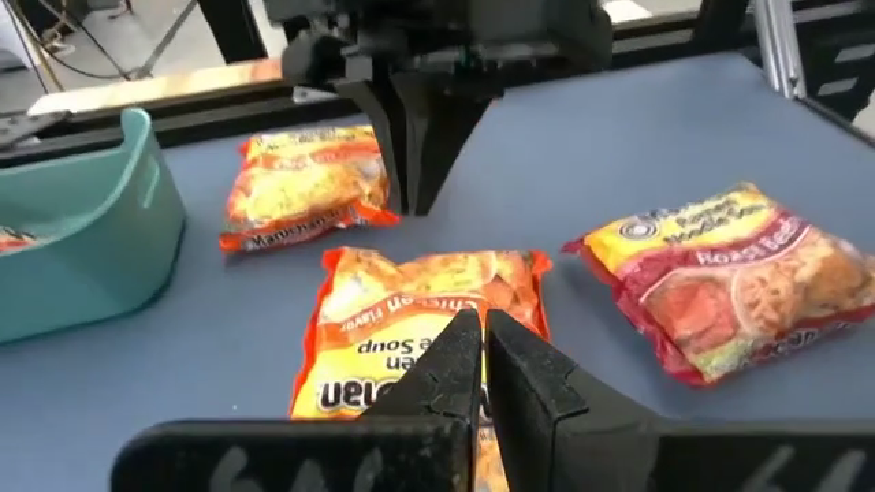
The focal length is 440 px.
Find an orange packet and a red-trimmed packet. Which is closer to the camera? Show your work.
Orange packet: pixel (311, 185), depth ≈ 30.1 cm
Red-trimmed packet: pixel (736, 282), depth ≈ 21.4 cm
Comparison: 21.4 < 30.1
Closer to the camera: red-trimmed packet
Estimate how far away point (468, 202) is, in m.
0.33
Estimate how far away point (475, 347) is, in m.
0.08
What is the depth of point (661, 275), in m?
0.23
